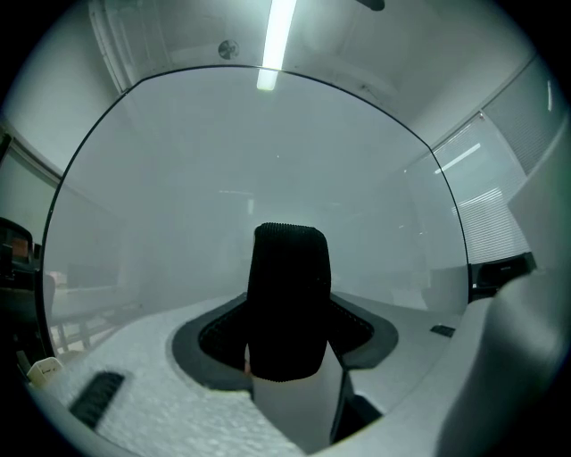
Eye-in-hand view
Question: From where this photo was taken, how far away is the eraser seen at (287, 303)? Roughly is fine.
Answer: 4 in.

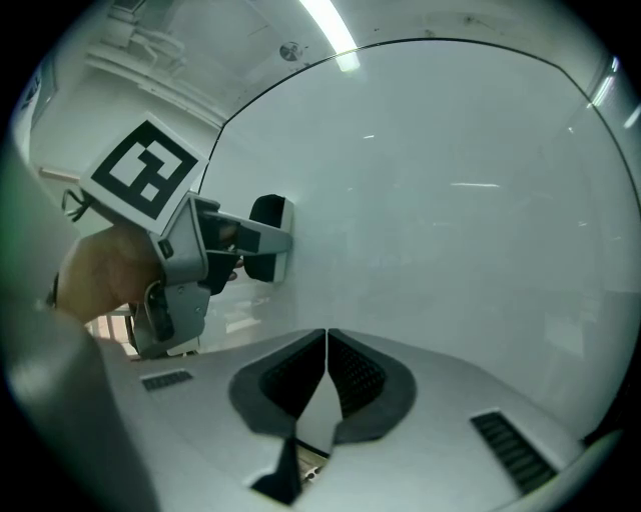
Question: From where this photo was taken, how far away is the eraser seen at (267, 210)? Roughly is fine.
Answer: 7 in.

